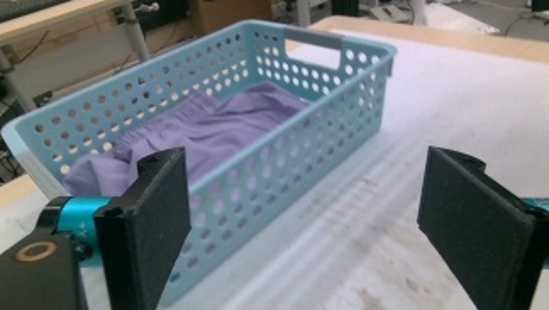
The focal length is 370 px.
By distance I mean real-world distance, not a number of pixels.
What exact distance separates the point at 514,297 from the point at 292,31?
382 millimetres

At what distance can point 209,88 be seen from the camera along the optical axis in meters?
0.445

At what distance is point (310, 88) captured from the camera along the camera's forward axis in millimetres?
427

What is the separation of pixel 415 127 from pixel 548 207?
1.045 feet

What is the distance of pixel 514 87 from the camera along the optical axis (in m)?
0.423

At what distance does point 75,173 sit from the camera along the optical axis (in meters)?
0.310

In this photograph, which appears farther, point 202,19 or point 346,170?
point 202,19

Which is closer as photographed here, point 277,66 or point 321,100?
point 321,100

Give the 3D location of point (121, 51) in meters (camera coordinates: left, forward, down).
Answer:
(0.782, 1.875, -0.527)

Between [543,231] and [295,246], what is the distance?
0.215m

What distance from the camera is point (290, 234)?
28.2 centimetres

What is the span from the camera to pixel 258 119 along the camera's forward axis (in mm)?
384

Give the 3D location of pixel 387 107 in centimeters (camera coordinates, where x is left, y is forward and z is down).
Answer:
(-12.8, 41.9, -5.4)

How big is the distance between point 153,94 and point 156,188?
336 millimetres

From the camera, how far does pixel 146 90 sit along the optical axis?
0.386m

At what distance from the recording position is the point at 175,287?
23.9 centimetres

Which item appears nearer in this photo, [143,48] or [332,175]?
[332,175]
